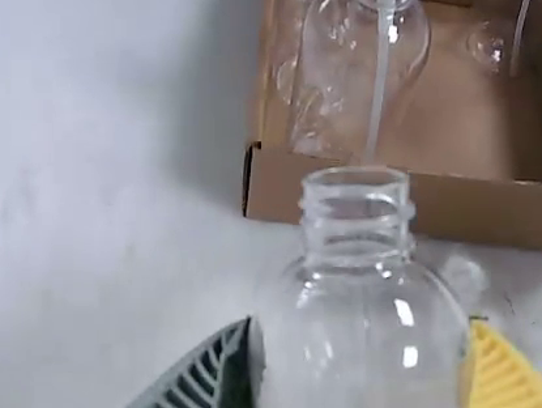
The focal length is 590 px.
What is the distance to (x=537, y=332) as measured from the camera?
0.246 meters

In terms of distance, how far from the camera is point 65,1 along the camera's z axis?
1.193 feet

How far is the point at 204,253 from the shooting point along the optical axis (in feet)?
0.874

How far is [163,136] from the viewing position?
0.310 metres

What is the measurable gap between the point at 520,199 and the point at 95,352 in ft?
0.603

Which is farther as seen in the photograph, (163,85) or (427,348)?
(163,85)

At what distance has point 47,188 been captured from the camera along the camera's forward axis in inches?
11.28

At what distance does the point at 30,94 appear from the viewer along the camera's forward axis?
0.319 meters

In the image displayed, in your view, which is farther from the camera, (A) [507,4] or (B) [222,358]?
(A) [507,4]

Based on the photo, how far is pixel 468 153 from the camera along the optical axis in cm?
31.4

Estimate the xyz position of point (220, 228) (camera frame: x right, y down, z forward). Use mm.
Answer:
(-23, 11, 276)

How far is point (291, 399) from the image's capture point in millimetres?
116

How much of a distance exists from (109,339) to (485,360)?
0.165 metres

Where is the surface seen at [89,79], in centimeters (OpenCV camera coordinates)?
(-9.5, -6.5, 32.9)

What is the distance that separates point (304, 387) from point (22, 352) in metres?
0.156

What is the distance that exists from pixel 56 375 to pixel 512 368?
0.177 metres

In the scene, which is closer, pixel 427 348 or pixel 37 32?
pixel 427 348

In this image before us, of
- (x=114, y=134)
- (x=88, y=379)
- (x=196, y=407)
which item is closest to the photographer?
(x=196, y=407)

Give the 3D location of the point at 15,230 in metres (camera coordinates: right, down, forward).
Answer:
(-0.111, 0.012, 0.270)

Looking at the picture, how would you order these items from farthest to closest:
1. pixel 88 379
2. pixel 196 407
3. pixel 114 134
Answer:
pixel 114 134, pixel 88 379, pixel 196 407

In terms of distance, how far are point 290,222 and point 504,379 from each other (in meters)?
0.178

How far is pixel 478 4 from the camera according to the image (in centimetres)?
36.5

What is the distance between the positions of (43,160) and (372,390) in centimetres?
23.1
